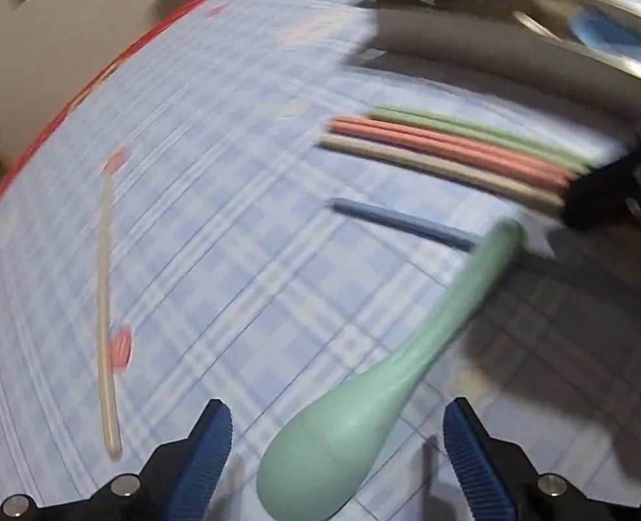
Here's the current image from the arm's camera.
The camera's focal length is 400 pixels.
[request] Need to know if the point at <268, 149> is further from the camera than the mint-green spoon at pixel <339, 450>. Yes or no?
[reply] Yes
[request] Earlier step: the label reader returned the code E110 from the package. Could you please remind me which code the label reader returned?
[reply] E110
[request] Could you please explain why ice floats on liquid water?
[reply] Ice floats because water expands as it freezes, making ice less dense than liquid water.
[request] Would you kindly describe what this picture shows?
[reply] A gripper with two fingers is positioned around a pale green spoon-like utensil on a checked cloth, with several thin coloured sticks lying nearby.
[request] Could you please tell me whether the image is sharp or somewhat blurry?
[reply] The image is somewhat soft and blurry, especially towards the background.
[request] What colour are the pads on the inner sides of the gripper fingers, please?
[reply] Dark blue
